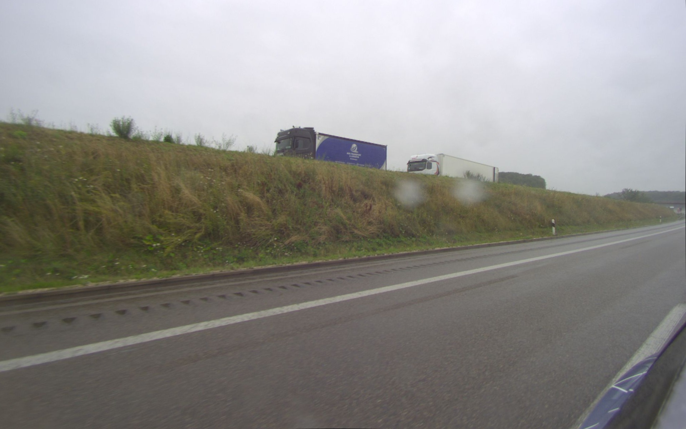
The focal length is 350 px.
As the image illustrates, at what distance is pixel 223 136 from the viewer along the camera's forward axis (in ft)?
55.9

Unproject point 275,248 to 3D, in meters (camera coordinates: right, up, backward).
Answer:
(-2.13, -1.24, -12.08)

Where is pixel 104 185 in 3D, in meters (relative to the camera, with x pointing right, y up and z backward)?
(-6.89, 0.72, -10.43)

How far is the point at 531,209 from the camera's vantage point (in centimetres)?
2862

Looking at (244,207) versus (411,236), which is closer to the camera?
(244,207)

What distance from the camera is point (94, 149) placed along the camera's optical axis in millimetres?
12139

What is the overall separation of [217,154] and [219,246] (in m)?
6.64

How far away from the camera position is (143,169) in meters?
11.7

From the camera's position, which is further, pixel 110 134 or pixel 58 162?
pixel 110 134

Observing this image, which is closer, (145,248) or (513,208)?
(145,248)

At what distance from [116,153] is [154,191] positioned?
2472mm

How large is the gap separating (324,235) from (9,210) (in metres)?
9.10

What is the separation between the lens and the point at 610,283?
737 centimetres

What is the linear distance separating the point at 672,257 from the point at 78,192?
60.4 ft

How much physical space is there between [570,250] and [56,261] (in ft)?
54.2

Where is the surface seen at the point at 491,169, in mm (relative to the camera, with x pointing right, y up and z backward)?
(19661, 5082, -45424)

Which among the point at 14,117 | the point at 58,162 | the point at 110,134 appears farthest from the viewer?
the point at 110,134

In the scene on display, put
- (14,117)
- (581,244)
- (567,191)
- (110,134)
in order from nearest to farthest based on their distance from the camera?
(14,117) < (110,134) < (581,244) < (567,191)

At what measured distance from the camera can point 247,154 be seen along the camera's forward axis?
15.5 metres

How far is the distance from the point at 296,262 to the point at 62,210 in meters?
6.26

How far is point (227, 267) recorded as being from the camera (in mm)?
8670

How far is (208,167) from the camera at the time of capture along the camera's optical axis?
1422cm

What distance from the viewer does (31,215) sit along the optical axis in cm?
876
